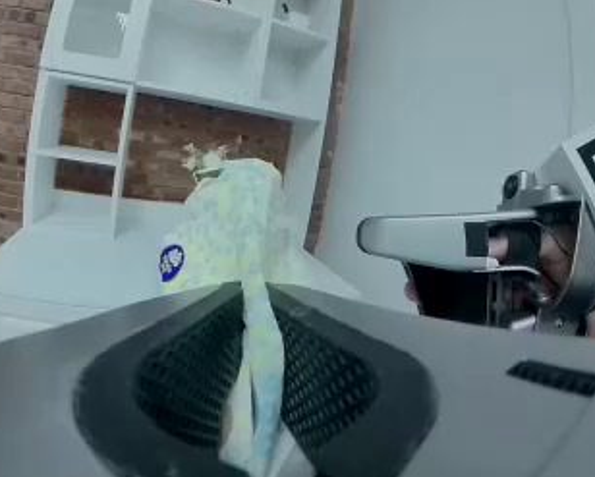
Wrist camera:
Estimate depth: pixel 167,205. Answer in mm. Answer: Approx. 1116 millimeters
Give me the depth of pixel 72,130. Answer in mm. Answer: Approx. 885 millimeters
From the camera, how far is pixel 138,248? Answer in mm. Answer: Approx. 847 millimeters
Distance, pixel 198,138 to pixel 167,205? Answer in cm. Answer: Approx. 32.4 centimeters
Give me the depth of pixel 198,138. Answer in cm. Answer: Approx. 115.2 centimeters
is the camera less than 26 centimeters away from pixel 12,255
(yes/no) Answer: No
